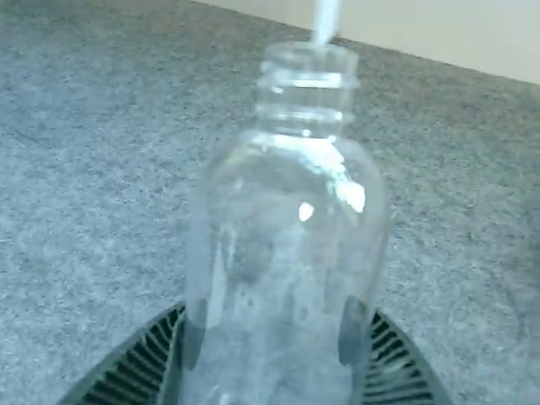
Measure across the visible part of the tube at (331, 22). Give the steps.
Real size ≈ 2.6 cm
Endpoints: (315, 20), (340, 24)
Size in pixels = √((340 - 315)² + (24 - 20)²) = 25 px
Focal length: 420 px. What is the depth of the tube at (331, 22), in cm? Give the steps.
Distance = focal length · real size / size in pixels = 420 · 2.6 / 25 = 43.7 cm
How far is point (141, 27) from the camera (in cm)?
46.2
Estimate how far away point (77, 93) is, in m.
0.366
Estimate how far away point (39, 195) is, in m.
0.277
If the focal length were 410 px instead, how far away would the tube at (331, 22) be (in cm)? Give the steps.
Distance = focal length · real size / size in pixels = 410 · 2.6 / 25 = 42.6 cm
